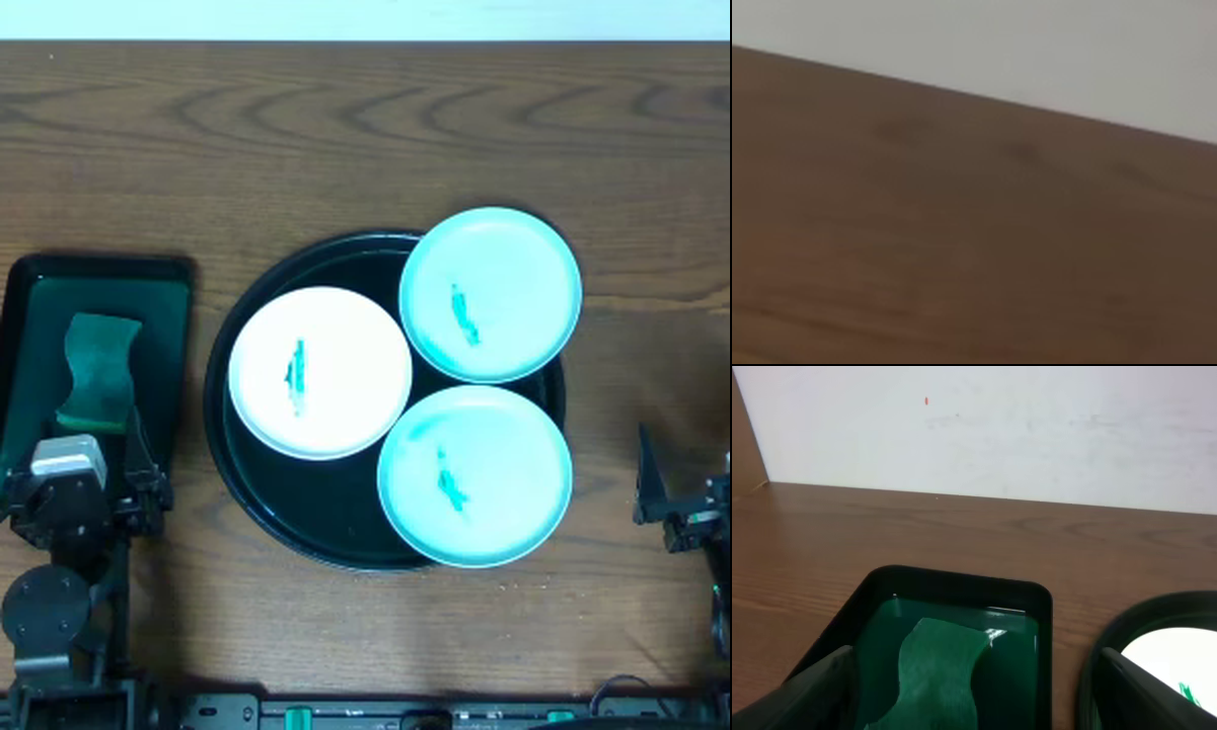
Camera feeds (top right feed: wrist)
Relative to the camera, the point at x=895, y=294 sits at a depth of 16 in.
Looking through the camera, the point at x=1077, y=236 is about 19 in away.
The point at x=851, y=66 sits 24 in from the camera.
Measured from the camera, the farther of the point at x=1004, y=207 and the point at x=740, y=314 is the point at x=1004, y=207.
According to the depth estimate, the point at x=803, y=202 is 17 in from the camera.
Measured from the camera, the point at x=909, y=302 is 15 in away.
